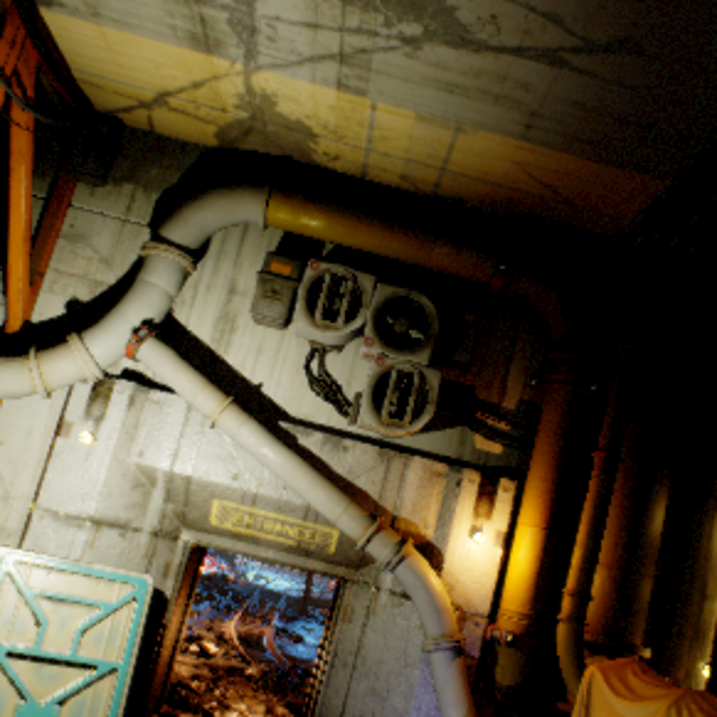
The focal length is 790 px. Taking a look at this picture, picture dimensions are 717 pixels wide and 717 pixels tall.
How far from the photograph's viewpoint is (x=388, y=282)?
32.1 feet

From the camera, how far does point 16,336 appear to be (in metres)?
9.23

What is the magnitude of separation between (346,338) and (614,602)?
13.7 feet

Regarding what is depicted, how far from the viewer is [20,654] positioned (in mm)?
7833

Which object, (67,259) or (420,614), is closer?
(420,614)

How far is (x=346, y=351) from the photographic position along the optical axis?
378 inches

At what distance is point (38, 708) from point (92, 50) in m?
6.64

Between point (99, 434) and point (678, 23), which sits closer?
point (678, 23)

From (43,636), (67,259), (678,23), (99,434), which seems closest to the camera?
(678,23)

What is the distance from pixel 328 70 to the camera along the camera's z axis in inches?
299

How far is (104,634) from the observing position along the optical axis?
26.9ft

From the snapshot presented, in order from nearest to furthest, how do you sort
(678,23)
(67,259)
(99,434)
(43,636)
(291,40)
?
(678,23) → (291,40) → (43,636) → (99,434) → (67,259)

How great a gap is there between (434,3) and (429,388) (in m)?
4.08

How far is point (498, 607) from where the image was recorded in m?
9.07

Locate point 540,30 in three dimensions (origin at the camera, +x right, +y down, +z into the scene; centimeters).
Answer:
(144, -256, 627)

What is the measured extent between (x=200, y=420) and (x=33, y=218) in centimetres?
326

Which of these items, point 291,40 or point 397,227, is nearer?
point 291,40

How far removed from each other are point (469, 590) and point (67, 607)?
427 cm

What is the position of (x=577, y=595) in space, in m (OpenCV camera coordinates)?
(2.24, 2.42, 7.84)

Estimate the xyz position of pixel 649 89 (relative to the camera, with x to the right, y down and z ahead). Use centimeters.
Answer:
(244, -223, 661)

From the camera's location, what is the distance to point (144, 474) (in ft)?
29.4

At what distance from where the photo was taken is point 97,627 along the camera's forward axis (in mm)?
8185

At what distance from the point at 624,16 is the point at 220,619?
1629cm
